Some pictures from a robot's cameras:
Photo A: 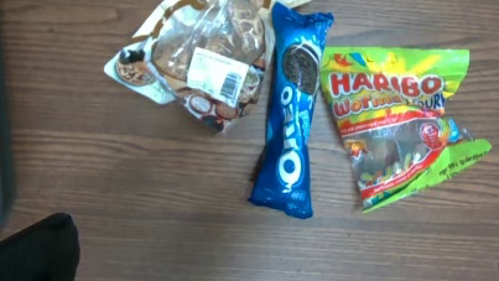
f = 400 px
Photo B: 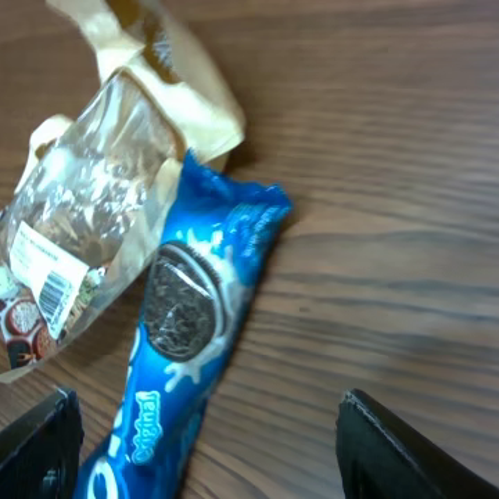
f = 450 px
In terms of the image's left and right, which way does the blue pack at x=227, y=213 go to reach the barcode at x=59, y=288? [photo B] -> Left.
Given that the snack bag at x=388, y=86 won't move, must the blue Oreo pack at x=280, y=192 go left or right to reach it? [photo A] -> Right.
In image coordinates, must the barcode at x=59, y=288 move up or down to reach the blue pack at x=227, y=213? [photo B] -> Up.
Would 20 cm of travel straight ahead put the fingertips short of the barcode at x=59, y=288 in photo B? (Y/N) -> N.
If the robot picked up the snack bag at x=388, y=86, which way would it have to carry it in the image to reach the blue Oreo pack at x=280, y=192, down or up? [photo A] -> Down.
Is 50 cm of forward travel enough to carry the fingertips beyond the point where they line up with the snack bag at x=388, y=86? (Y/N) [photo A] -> Y.
